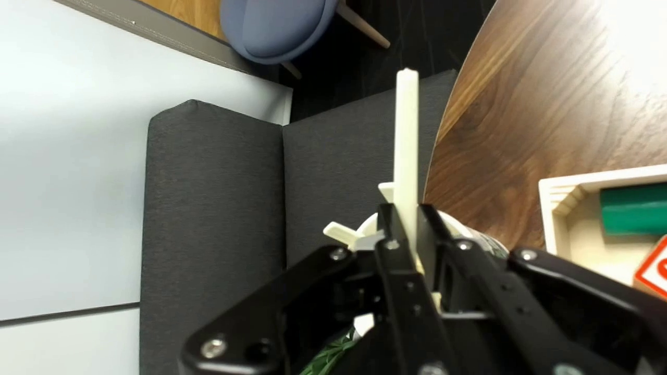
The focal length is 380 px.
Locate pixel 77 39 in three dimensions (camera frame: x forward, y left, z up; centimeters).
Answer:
(119.8, 81.0, 46.9)

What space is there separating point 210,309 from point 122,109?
0.72 metres

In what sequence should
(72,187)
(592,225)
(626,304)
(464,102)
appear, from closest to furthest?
(626,304)
(592,225)
(464,102)
(72,187)

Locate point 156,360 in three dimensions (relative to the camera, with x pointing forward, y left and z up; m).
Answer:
(1.100, 0.517, -0.495)

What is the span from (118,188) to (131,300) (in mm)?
357

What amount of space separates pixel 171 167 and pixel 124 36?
53.8 centimetres

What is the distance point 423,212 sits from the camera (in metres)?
0.16

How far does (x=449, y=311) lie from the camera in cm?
12.8

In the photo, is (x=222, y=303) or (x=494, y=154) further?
(x=222, y=303)

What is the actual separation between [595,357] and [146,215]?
1296 mm

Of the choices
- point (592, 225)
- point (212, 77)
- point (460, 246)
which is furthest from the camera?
point (212, 77)

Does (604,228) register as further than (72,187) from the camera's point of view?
No

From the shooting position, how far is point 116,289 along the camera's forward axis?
1.17 meters

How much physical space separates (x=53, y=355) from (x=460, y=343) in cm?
130.7

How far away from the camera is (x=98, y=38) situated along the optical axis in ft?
4.10

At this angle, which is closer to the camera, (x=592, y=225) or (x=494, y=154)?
(x=592, y=225)

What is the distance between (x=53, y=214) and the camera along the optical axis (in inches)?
42.56

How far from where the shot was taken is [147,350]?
1122 millimetres

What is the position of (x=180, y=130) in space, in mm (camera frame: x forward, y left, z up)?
(1179, 480, 179)

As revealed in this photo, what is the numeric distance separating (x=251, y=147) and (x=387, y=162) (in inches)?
18.86

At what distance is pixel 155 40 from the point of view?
55.94 inches

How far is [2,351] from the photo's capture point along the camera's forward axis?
96.4 cm

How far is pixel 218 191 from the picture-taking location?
3.829 ft
